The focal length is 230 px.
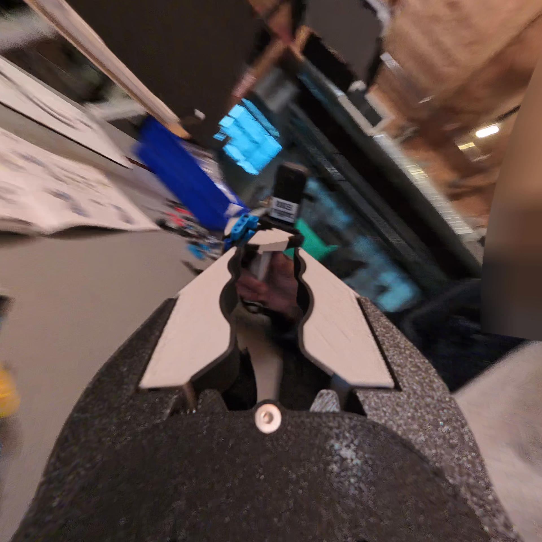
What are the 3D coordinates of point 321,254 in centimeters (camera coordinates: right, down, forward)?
(34.3, -11.4, 154.6)

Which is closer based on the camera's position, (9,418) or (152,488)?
(152,488)

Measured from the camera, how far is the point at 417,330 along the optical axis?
355 millimetres

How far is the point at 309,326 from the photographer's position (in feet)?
0.26

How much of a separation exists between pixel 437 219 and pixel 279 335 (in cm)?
408.8

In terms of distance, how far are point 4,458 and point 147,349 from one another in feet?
0.33

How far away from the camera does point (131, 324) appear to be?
199 mm

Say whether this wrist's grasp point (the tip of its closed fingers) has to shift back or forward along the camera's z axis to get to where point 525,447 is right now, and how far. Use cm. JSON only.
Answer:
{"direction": "forward", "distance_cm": 5.6}

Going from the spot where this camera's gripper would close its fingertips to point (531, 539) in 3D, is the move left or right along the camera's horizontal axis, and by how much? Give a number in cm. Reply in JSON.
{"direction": "right", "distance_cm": 19.6}

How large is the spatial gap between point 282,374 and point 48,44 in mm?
4430

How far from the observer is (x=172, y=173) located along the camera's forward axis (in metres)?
0.57

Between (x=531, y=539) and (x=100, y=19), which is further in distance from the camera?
(x=100, y=19)

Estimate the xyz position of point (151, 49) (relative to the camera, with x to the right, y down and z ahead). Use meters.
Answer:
(-0.184, -0.340, 0.349)

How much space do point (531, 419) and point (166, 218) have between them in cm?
55.5

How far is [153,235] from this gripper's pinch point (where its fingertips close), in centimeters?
26.8

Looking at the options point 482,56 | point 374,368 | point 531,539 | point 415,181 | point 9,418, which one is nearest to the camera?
point 374,368

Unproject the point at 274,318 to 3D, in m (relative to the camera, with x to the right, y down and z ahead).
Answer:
(0.006, 0.084, 0.401)

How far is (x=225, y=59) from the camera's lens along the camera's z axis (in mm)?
486

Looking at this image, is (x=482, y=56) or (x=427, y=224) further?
(x=427, y=224)

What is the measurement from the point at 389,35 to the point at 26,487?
4.45 metres

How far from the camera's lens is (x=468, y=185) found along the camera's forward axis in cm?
328.7

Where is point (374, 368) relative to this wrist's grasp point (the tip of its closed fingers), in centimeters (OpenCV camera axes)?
(3.0, 4.3, -8.6)

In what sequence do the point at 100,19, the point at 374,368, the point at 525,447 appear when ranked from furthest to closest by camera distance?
the point at 100,19
the point at 525,447
the point at 374,368

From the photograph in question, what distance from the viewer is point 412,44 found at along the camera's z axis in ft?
8.98

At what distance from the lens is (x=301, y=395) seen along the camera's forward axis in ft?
0.98

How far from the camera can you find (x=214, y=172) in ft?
2.22

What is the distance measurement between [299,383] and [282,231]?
212mm
